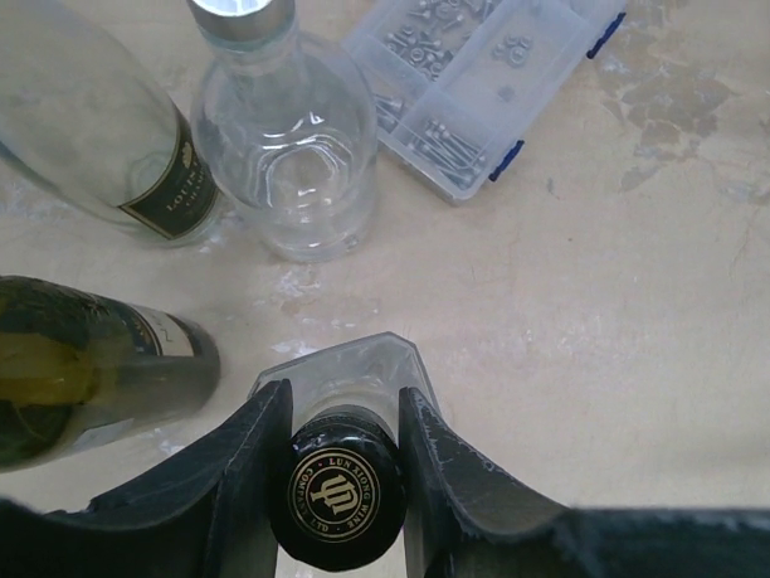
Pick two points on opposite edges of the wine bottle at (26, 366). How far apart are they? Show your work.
Actual size ~ 6.8 cm
Edge pixels: (26, 277), (26, 465)
Size in the image = 465 - 277 = 188 px
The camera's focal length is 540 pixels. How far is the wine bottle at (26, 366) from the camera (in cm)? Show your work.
Depth = focal length * actual size / size in the image = 540 * 6.8 / 188 = 19.5 cm
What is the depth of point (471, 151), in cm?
36.1
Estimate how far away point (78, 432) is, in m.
0.21
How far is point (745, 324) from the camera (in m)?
0.39
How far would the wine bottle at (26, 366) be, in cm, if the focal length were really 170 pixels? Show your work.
Depth = focal length * actual size / size in the image = 170 * 6.8 / 188 = 6.1 cm
